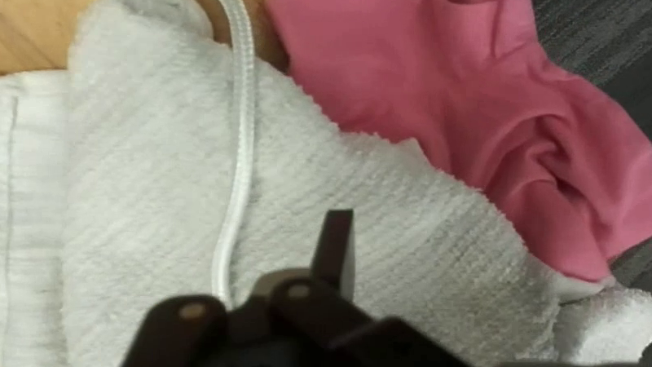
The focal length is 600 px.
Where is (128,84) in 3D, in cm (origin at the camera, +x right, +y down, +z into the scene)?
(-6.4, -3.3, 20.5)

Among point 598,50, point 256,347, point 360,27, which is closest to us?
point 256,347

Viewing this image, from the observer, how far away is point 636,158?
210 millimetres

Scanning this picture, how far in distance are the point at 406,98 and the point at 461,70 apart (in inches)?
1.05

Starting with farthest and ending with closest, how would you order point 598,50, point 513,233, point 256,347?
point 598,50
point 513,233
point 256,347

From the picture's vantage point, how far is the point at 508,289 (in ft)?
0.637

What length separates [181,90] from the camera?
0.656 ft

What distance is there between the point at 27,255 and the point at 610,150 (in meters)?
0.227

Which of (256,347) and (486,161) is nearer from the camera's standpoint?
(256,347)

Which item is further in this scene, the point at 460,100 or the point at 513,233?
the point at 460,100

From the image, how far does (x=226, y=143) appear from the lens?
21.0cm

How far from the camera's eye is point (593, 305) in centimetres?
22.1

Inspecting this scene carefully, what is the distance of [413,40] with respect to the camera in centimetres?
24.2

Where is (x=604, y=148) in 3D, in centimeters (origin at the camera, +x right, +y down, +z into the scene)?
(10.4, -1.3, 21.2)

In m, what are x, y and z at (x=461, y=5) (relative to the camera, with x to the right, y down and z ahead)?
(0.052, -0.068, 0.222)

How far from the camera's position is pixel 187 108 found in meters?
0.205

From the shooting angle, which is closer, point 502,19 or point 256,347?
point 256,347

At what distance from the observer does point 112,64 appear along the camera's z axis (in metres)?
0.204

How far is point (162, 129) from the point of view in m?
0.214

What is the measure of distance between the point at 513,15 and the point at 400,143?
66 mm

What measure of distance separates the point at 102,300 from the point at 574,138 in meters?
0.187

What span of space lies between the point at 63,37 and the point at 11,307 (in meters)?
0.106
